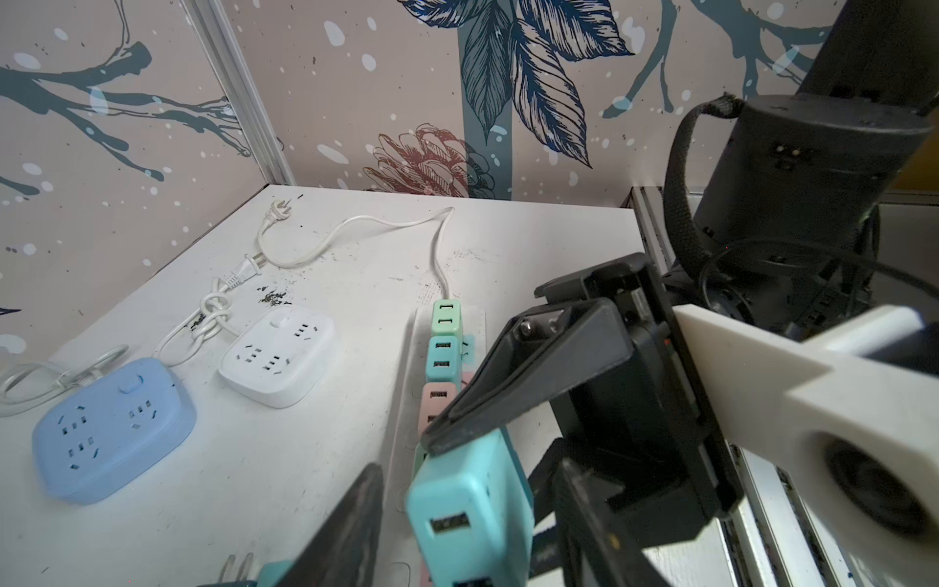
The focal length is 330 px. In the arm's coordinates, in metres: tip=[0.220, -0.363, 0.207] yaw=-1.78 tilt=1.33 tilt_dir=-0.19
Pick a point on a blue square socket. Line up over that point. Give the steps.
Blue square socket: pixel (445, 363)
Where the gripper would land: (464, 477)
Offset right in the image: about -0.025 m
Offset up in the image: about 0.127 m
Image right, in the arm's axes = (cos(yaw), sin(yaw)) = (cos(-1.78), sin(-1.78)) = (-0.208, -0.978)
Image up, in the arm's axes = (-sin(yaw), cos(yaw)) = (0.978, -0.208)
Move = offset right * image right + offset up * image up = -0.025 * (-0.208, -0.978) + 0.127 * (0.978, -0.208) = (0.129, -0.002) m
Target = tip + move = (0.220, -0.363) + (0.129, -0.002) = (0.349, -0.365) m
Length of the move = sqrt(0.129^2 + (-0.002)^2) = 0.129 m
Lined up before the move (within 0.02 m)? 0.129 >= 0.02, so no
